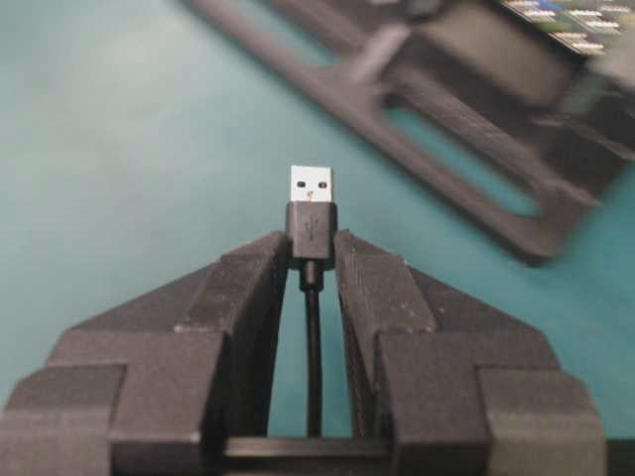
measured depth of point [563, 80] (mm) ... 236
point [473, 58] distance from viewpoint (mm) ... 239
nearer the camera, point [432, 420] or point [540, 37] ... point [432, 420]
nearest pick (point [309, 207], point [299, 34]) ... point [309, 207]
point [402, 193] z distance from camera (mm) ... 250
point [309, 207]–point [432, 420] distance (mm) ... 106
